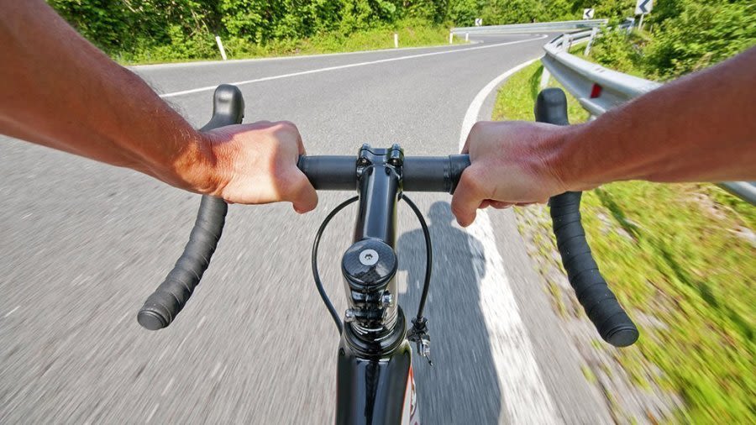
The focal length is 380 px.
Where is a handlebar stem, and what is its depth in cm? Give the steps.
Position in the image: (374, 252)
Edges: (370, 353), (379, 149)
Apparent size = √((379 − 370)² + (353 − 149)²) = 204 px
Real size ≈ 15.8 cm
Distance from the camera = focal length × real size / apparent size = 380 × 15.8 / 204 = 29.4 cm
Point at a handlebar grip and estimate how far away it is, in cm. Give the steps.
Position in the image: (580, 249)
Edges: (540, 93), (611, 343)
Apparent size = √((611 − 540)² + (343 − 93)²) = 260 px
Real size ≈ 22.3 cm
Distance from the camera = focal length × real size / apparent size = 380 × 22.3 / 260 = 32.6 cm
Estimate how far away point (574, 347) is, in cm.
45.9
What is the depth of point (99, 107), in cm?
27.5
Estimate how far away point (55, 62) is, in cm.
26.1
